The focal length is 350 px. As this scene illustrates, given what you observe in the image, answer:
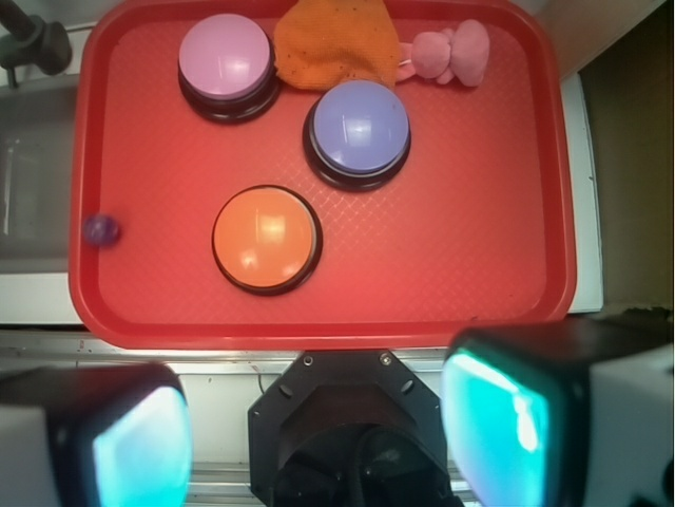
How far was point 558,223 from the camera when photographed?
28.5cm

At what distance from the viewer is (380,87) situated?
0.256 meters

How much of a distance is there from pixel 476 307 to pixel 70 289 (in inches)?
13.02

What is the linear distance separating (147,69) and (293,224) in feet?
0.650

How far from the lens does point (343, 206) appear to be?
0.947ft

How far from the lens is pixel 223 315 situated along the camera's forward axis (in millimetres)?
283

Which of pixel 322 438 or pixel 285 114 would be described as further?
pixel 285 114

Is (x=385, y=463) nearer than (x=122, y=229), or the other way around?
(x=385, y=463)

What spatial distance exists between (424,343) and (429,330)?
1.2 centimetres

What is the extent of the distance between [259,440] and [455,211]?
0.792 ft

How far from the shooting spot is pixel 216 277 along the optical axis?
28.5cm

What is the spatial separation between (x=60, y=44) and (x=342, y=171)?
0.279 meters

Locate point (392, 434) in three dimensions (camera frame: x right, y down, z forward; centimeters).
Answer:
(4.3, 10.4, 20.3)

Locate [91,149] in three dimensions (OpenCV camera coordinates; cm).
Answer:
(-19.2, -9.1, 27.9)

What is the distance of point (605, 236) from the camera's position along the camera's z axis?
30.0cm

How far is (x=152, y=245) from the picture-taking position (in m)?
0.285

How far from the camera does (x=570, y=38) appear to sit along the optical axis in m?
0.268

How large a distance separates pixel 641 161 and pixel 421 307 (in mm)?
220

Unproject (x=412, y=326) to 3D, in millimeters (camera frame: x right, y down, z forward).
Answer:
(75, 55, 280)

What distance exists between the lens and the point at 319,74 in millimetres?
277

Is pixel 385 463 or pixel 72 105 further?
pixel 72 105
